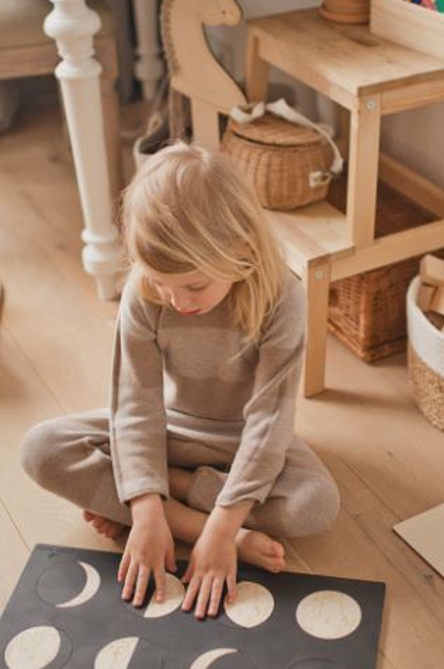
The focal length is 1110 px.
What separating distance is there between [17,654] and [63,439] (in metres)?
0.29

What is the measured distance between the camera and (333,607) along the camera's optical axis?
1.37m

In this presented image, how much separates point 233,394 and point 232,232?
11.7 inches

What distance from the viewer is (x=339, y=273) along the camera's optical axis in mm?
1658

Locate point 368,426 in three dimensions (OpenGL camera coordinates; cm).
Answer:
(22, -14, -169)

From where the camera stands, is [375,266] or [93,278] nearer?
[375,266]

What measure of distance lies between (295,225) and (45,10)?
2.08ft

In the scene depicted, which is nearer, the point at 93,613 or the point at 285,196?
the point at 93,613

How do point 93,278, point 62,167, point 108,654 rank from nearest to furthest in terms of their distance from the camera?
point 108,654, point 93,278, point 62,167

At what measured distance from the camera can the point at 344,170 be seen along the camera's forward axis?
75.6 inches

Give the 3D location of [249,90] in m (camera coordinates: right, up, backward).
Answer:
(0.05, 0.41, -1.84)

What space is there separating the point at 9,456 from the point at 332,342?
22.8 inches

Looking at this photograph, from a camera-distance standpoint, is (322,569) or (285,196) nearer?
(322,569)

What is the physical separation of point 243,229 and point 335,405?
0.54 meters

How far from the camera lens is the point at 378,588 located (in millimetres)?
1387

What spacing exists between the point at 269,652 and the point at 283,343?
375 millimetres

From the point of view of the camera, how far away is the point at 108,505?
4.80 ft

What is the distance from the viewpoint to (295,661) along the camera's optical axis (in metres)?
1.30

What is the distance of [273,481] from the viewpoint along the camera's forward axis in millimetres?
1420

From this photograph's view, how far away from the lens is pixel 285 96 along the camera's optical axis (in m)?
1.99

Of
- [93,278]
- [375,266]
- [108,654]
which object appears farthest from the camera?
[93,278]

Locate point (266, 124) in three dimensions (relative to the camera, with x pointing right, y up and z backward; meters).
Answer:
(0.07, 0.33, -1.74)

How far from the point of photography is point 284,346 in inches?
55.2
